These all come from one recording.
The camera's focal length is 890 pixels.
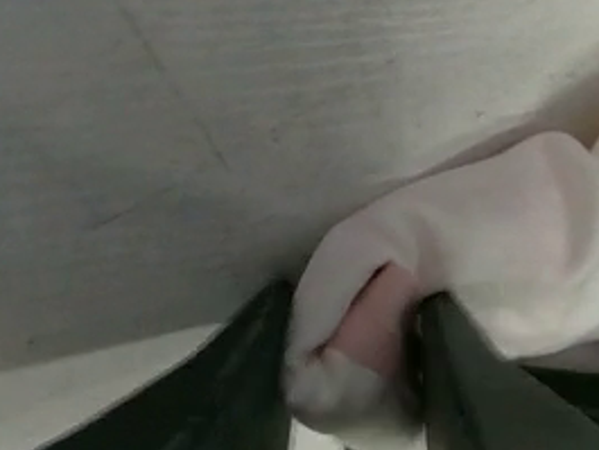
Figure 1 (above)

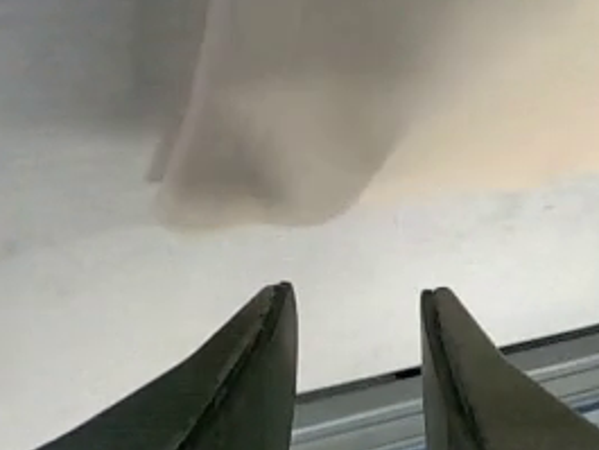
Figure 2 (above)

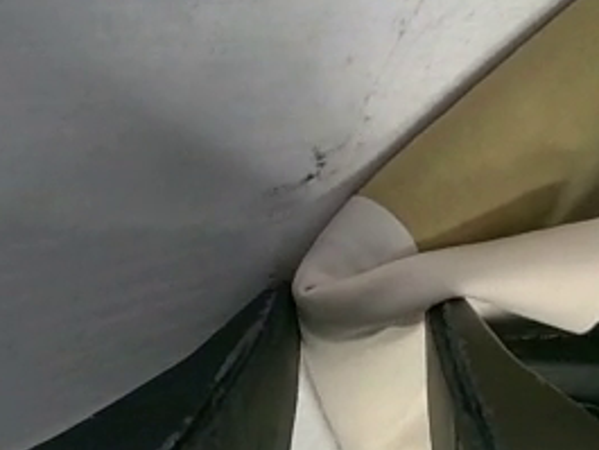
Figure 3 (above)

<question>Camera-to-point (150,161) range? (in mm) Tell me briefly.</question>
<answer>About 114 mm.</answer>
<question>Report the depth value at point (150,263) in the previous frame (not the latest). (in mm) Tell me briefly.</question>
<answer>Close to 190 mm.</answer>
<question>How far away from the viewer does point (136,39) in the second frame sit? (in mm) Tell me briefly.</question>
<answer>Around 135 mm.</answer>
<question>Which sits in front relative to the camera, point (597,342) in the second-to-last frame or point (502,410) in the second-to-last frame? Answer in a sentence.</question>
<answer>I'd say point (502,410) in the second-to-last frame.</answer>
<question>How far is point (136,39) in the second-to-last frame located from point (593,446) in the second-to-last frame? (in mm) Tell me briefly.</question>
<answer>Somewhere around 90 mm.</answer>
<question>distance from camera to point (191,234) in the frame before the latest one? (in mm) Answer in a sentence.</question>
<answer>I'd estimate 185 mm.</answer>
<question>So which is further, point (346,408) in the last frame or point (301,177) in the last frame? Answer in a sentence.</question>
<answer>That's point (346,408) in the last frame.</answer>
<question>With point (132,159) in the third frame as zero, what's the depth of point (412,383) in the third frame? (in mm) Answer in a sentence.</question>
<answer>The gap is 60 mm.</answer>
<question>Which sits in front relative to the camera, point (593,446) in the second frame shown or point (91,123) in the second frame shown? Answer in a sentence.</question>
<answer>It looks like point (593,446) in the second frame shown is nearer.</answer>
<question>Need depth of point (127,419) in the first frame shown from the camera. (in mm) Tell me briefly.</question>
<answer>Close to 92 mm.</answer>
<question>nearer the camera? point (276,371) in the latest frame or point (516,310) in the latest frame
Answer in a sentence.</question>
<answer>Point (276,371) in the latest frame is the nearer one.</answer>
